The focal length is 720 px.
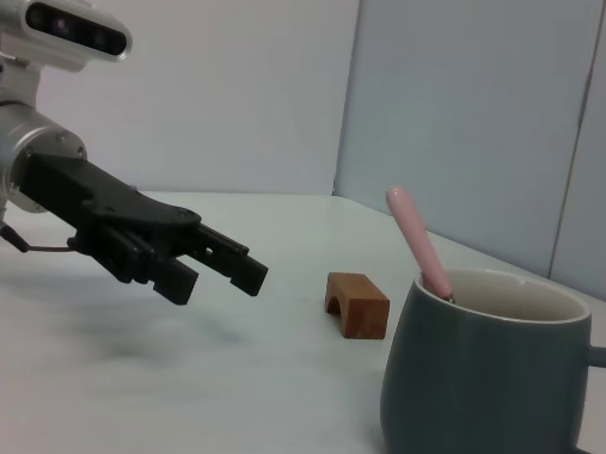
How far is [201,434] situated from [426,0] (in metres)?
0.651

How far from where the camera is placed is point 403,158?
897 millimetres

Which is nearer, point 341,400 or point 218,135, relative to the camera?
point 341,400

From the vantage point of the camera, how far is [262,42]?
36.18 inches

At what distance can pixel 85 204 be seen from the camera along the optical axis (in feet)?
1.321

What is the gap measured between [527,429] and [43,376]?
0.244m

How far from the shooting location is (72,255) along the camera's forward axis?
599 mm

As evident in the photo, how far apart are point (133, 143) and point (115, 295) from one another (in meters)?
0.406

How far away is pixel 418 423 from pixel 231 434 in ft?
0.304

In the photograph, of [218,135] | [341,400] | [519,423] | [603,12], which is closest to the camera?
[519,423]

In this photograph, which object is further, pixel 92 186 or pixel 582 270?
pixel 582 270

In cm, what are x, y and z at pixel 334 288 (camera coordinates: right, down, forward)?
(2.2, 4.4, 51.9)

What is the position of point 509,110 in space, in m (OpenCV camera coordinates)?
(0.213, -0.120, 0.746)

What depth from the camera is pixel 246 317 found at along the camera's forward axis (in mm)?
506

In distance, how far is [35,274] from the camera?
54.0 cm

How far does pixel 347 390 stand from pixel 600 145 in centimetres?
38.5

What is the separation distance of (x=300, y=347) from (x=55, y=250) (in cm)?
24.8

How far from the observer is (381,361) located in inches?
17.94

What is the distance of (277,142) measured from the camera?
3.176ft

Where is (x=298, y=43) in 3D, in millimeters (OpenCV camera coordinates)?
(-6, -236, 941)

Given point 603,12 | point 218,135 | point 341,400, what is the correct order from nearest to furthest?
point 341,400 → point 603,12 → point 218,135

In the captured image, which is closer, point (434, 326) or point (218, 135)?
point (434, 326)

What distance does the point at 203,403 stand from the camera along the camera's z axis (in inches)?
14.70
